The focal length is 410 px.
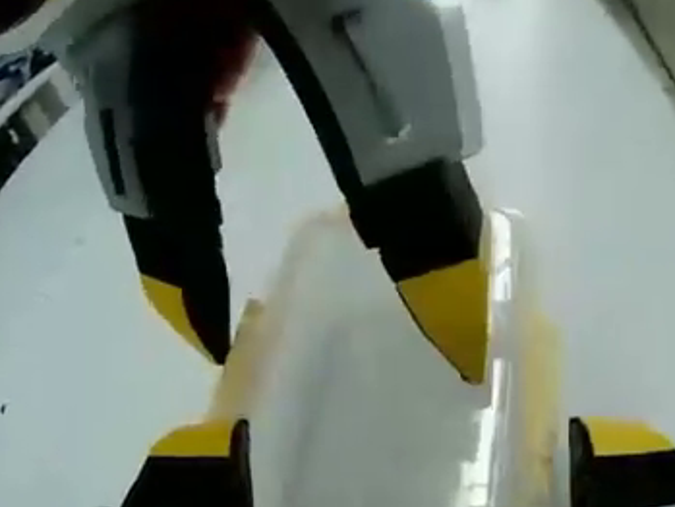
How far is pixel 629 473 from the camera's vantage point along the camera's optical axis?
0.057 m

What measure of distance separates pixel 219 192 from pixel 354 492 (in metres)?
0.273

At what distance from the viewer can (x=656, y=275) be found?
182 mm

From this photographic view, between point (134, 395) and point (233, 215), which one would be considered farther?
point (233, 215)

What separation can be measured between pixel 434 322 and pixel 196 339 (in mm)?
84

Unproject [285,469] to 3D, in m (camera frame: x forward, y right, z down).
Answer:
(0.190, -0.031, 0.110)

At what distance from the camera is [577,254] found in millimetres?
211

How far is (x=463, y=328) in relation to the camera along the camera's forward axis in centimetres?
9.5

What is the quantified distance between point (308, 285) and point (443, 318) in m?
0.171

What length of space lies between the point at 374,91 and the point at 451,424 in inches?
6.38

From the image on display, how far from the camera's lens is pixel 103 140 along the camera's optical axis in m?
0.100

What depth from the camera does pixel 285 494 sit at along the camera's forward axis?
0.181 metres

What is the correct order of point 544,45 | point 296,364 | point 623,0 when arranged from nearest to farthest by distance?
point 296,364 < point 544,45 < point 623,0

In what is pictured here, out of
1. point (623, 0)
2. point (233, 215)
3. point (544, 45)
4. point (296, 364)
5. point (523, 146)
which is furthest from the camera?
point (623, 0)

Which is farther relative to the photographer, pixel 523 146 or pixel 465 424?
pixel 523 146

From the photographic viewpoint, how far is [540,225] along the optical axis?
0.232 m

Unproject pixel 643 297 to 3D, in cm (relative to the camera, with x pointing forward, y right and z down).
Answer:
(17.9, 16.6, 2.7)

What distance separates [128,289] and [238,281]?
0.115 meters

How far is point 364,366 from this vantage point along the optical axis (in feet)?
0.700

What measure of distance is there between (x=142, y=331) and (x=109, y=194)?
0.665 feet

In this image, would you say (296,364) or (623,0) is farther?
(623,0)

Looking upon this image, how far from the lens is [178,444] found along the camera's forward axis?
0.293 feet

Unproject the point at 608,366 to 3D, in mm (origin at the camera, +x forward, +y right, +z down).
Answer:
(166, 131, 59)
